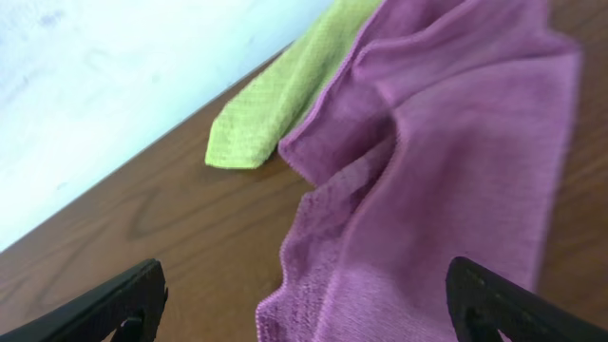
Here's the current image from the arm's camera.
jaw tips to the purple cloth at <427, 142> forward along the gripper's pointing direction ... 8.3 centimetres.
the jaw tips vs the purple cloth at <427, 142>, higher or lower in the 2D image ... Lower.
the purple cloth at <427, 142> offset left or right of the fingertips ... 6.7 centimetres right.
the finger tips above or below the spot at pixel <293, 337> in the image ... Above.
